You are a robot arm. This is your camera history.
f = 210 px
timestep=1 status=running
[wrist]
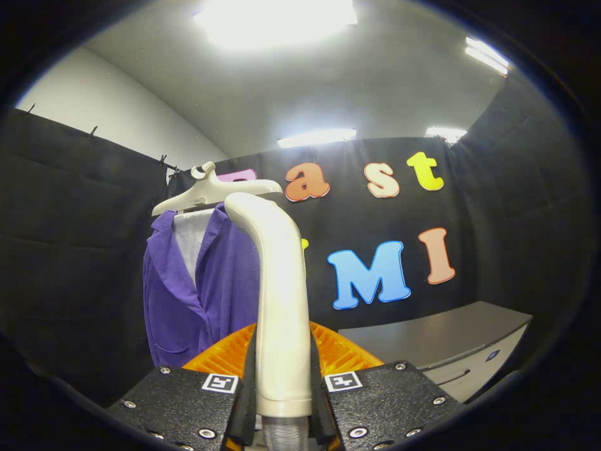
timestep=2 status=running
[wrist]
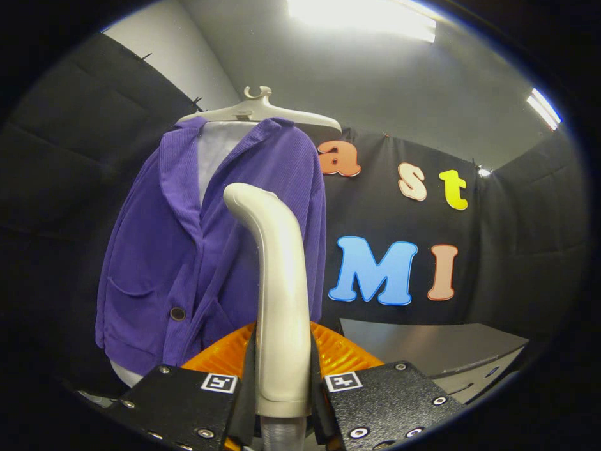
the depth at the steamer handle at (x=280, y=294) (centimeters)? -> Around 11.5 centimeters
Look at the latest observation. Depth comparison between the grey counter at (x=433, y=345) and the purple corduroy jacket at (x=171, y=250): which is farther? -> The grey counter
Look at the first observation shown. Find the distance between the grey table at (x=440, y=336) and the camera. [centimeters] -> Around 38.3 centimeters
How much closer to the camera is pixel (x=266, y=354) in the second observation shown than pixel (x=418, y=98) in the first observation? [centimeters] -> 178.3 centimeters
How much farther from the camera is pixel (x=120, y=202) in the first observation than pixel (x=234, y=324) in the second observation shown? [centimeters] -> 58.7 centimeters
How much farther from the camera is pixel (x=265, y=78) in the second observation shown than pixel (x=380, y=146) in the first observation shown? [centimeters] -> 80.4 centimeters
